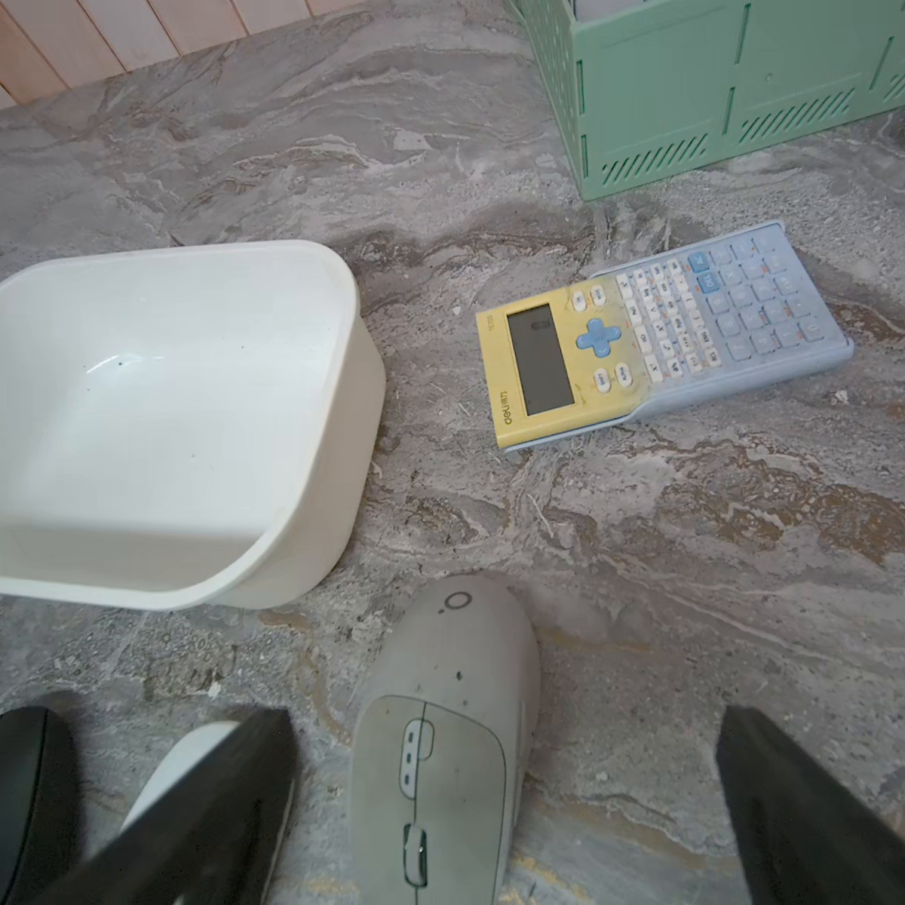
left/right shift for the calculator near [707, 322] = right: 0.09 meters
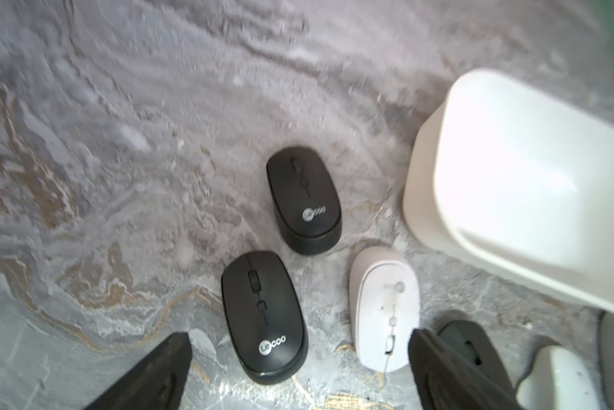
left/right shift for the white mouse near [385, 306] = right: 0.07 meters
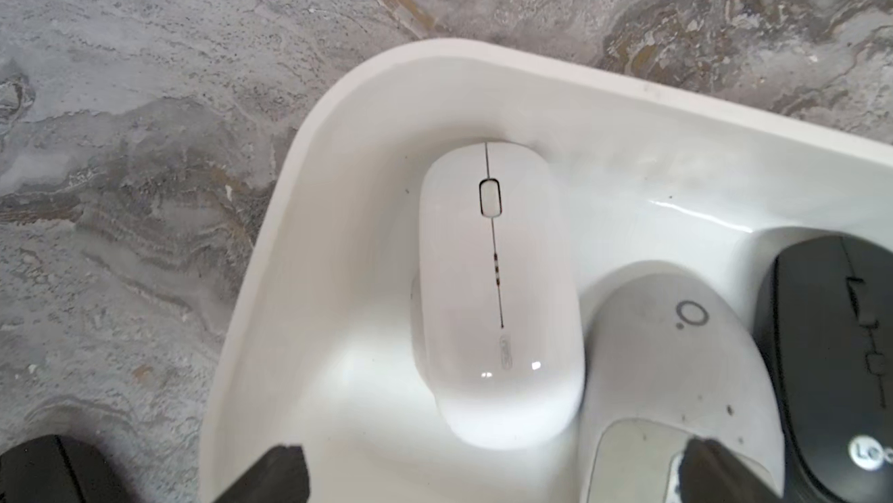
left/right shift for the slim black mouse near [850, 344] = right: 0.12 meters
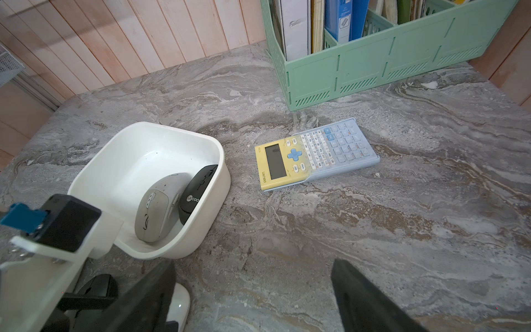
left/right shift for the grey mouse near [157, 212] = left: 0.14 meters
